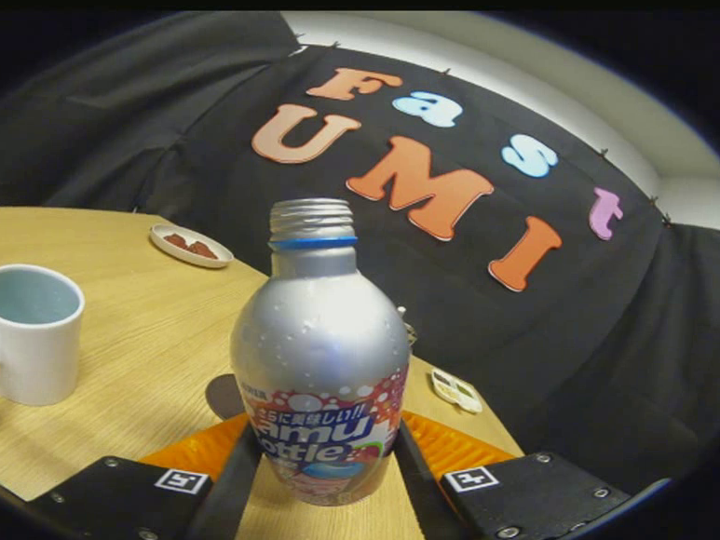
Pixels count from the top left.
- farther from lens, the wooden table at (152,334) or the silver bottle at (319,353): wooden table
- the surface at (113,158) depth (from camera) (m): 0.573
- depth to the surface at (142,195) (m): 0.709
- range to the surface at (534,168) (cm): 79.8
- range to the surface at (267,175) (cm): 80.7
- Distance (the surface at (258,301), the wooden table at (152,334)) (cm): 27.9
